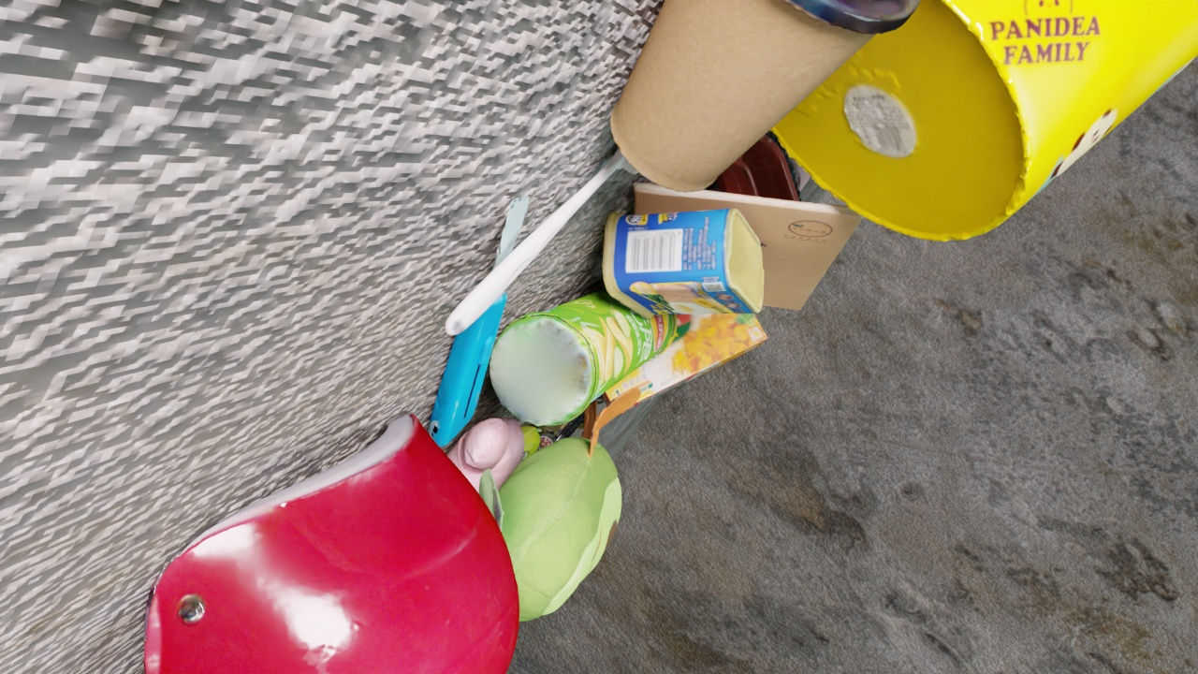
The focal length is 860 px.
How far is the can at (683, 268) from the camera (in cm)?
57.5
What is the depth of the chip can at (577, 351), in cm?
61.7
